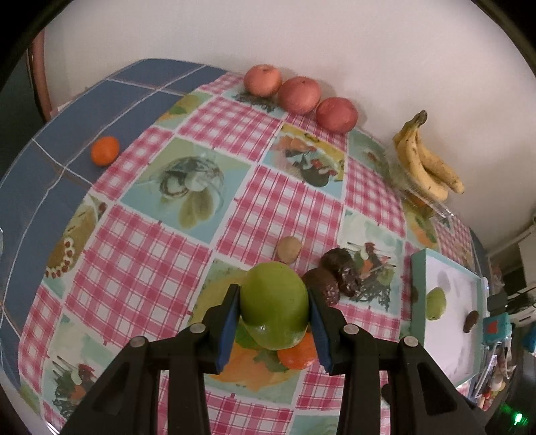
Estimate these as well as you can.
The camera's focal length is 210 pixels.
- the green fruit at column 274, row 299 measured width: 3.5 centimeters
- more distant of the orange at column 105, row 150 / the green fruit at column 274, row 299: the orange
